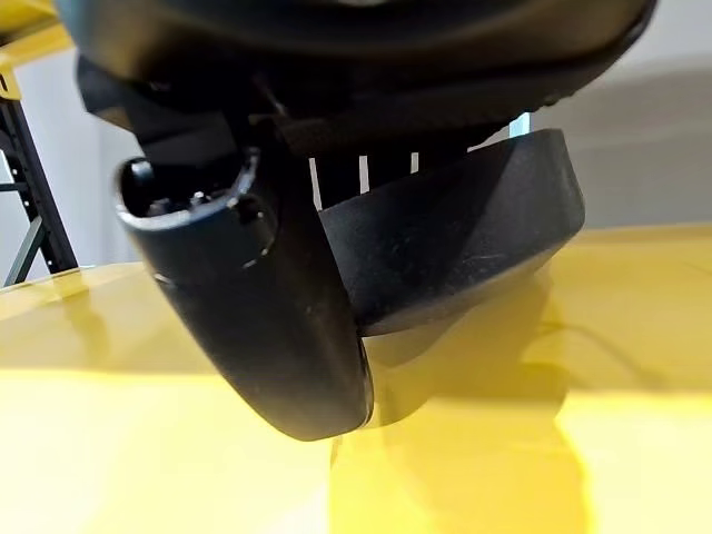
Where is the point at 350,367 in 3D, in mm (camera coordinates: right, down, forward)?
(-1, 21, 79)

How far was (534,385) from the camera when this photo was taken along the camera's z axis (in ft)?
0.414

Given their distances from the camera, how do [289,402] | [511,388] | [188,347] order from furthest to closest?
[188,347] > [511,388] > [289,402]

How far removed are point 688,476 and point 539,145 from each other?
95mm

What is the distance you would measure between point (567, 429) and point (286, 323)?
3.93 inches

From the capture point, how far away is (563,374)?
4.99 inches

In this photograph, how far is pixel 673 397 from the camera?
4.37 inches

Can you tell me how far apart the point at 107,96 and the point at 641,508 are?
5.63 inches

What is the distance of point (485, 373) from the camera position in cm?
13.0

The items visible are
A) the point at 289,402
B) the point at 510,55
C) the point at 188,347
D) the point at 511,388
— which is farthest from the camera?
the point at 188,347

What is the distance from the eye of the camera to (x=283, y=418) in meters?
0.079

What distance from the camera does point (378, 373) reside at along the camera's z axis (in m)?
0.138

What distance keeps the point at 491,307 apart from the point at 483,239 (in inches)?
3.57

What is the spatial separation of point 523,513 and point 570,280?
13.8 cm

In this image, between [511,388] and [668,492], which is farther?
[511,388]

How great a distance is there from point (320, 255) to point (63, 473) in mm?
148

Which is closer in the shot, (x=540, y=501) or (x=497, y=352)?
(x=540, y=501)

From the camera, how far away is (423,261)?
3.21 inches

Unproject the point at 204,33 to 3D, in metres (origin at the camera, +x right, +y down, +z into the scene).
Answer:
(-0.019, -0.031, 0.043)

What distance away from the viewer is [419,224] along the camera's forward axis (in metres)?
0.082

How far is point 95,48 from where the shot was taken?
43mm

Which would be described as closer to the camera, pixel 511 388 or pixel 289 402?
pixel 289 402

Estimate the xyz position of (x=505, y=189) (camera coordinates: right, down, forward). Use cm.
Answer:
(3.5, -2.1, 8.0)
